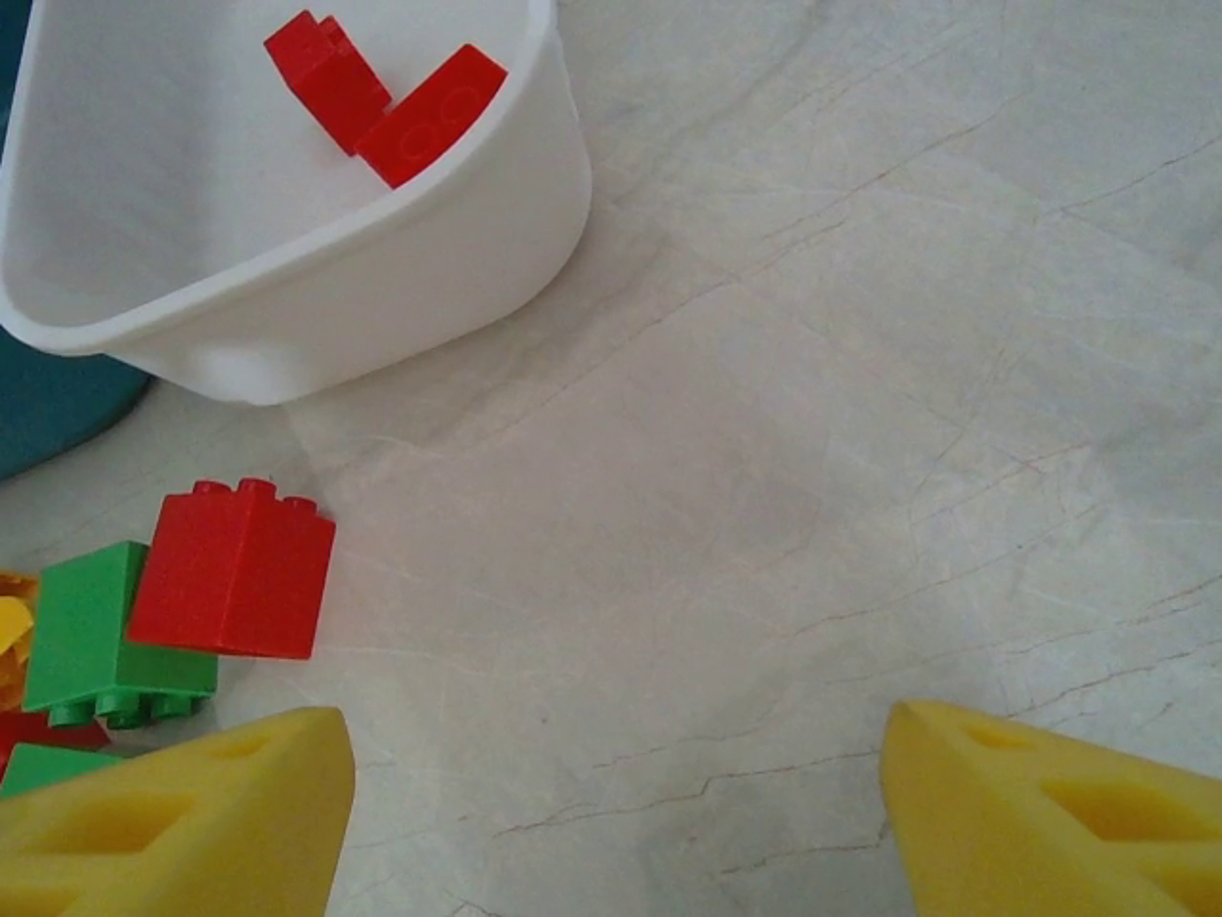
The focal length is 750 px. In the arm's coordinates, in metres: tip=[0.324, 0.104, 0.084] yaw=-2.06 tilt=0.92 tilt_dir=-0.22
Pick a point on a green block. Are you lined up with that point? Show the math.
Green block: pixel (86, 673)
Where the gripper would land if it went straight down: (732, 760)
Error right in the image ≈ -0.154 m
Error up in the image ≈ 0.022 m
Image right, in the arm's axes = (cos(yaw), sin(yaw)) = (cos(-2.06), sin(-2.06)) = (-0.470, -0.883)
Image up, in the arm's axes = (-sin(yaw), cos(yaw)) = (0.883, -0.470)
Move = error right · image right + error up · image up = -0.154 · (-0.470, -0.883) + 0.022 · (0.883, -0.470) = (0.092, 0.126) m
New position = tip + move = (0.324, 0.104) + (0.092, 0.126) = (0.416, 0.230) m
Length of the move = √(0.092² + 0.126²) = 0.156 m
Lined up (within 0.02 m)? 0.156 ≥ 0.02, so no
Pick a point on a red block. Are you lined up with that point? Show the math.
Red block: pixel (235, 568)
Where the gripper would land if it went straight down: (732, 760)
Error right in the image ≈ -0.110 m
Error up in the image ≈ 0.045 m
Image right, in the arm's axes = (cos(yaw), sin(yaw)) = (cos(-2.06), sin(-2.06)) = (-0.470, -0.883)
Image up, in the arm's axes = (-sin(yaw), cos(yaw)) = (0.883, -0.470)
Move = error right · image right + error up · image up = -0.110 · (-0.470, -0.883) + 0.045 · (0.883, -0.470) = (0.091, 0.076) m
New position = tip + move = (0.324, 0.104) + (0.091, 0.076) = (0.415, 0.180) m
Length of the move = √(0.091² + 0.076²) = 0.119 m
Lined up (within 0.02 m)? 0.119 ≥ 0.02, so no
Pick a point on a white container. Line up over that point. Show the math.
White container: pixel (193, 237)
Where the gripper would land if it went straight down: (732, 760)
Error right in the image ≈ -0.173 m
Error up in the image ≈ 0.174 m
Image right, in the arm's axes = (cos(yaw), sin(yaw)) = (cos(-2.06), sin(-2.06)) = (-0.470, -0.883)
Image up, in the arm's axes = (-sin(yaw), cos(yaw)) = (0.883, -0.470)
Move = error right · image right + error up · image up = -0.173 · (-0.470, -0.883) + 0.174 · (0.883, -0.470) = (0.235, 0.071) m
New position = tip + move = (0.324, 0.104) + (0.235, 0.071) = (0.559, 0.175) m
Length of the move = √(0.235² + 0.071²) = 0.245 m
Lined up before moving (within 0.02 m)? 0.245 ≥ 0.02, so no
